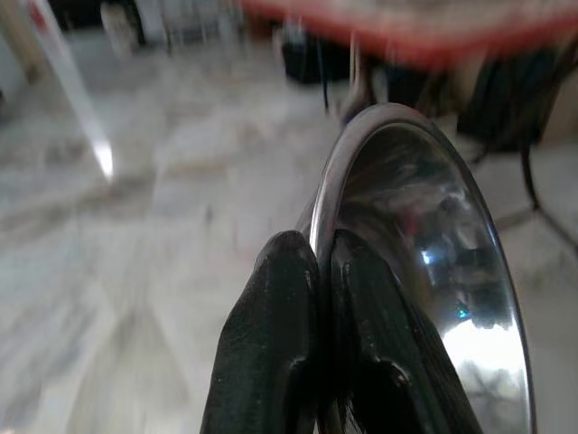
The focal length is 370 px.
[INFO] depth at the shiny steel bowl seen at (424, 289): 196 millimetres.
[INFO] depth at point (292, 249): 77 millimetres.
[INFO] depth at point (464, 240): 198 millimetres.
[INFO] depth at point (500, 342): 192 millimetres.
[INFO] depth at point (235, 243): 1185 millimetres.
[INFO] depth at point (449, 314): 198 millimetres.
